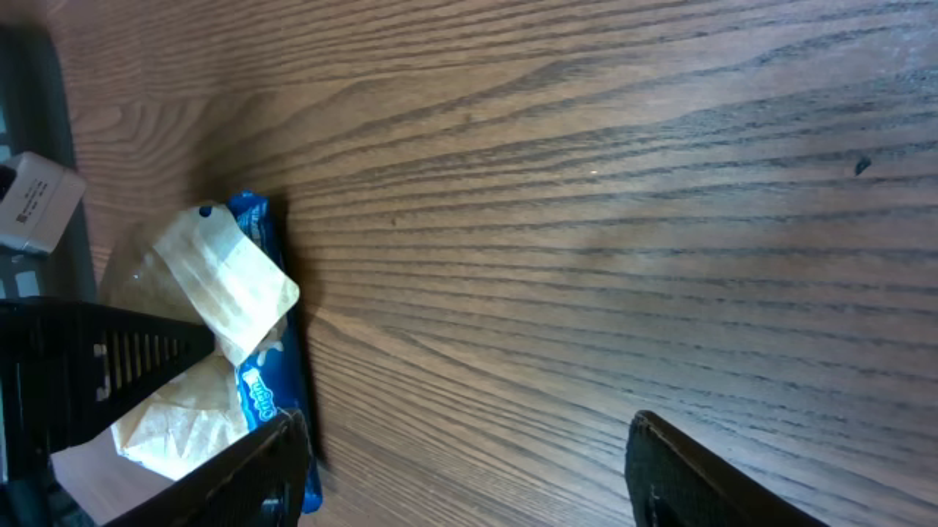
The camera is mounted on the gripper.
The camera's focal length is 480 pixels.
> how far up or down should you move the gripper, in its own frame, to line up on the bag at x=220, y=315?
down: 0.063 metres
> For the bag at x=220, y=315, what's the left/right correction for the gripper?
left: 0.134 metres
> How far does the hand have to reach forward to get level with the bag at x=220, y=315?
0.150 metres
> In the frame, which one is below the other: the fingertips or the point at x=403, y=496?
the point at x=403, y=496
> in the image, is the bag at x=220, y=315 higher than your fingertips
yes
